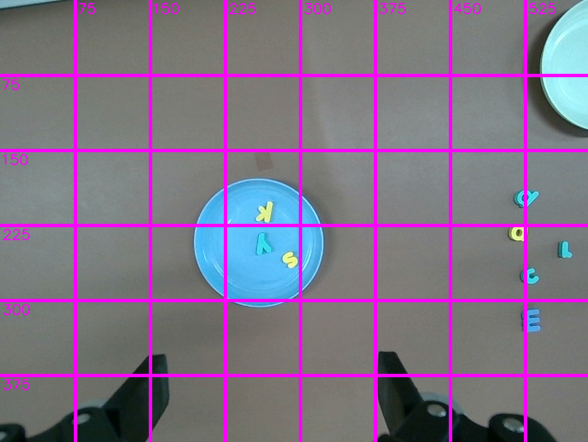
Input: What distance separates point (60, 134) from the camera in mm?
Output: Point (60, 134) is at a depth of 558 mm.
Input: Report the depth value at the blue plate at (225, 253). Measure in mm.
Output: The picture puts the blue plate at (225, 253) at a depth of 564 mm.
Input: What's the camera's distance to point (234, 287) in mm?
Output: Looking through the camera, point (234, 287) is about 563 mm away.
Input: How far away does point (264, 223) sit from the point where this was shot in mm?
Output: Point (264, 223) has a depth from the camera of 561 mm.
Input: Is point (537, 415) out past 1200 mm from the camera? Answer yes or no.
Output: No
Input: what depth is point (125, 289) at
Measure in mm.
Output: Point (125, 289) is at a depth of 577 mm.
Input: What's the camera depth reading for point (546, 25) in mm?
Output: The camera sees point (546, 25) at a depth of 538 mm.
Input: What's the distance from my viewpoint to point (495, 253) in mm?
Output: Point (495, 253) has a depth from the camera of 566 mm.
